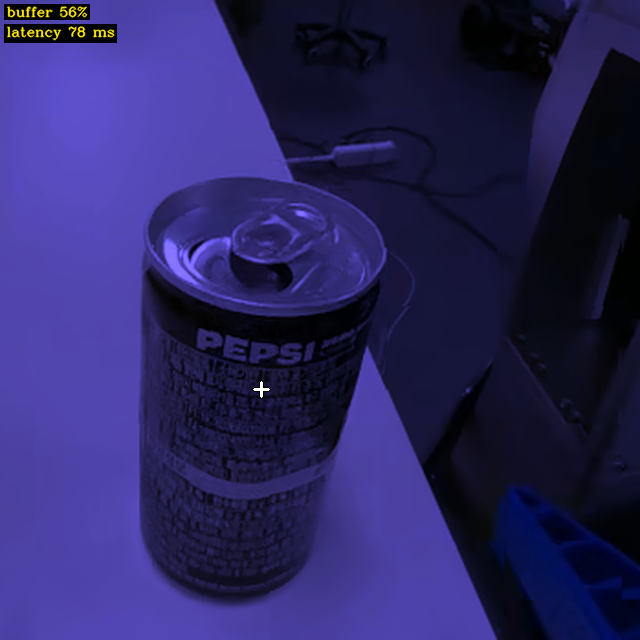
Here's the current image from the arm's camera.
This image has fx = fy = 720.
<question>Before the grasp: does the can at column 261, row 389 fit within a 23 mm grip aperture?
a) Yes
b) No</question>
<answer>b</answer>
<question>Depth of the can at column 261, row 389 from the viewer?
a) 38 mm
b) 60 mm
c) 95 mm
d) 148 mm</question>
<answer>d</answer>
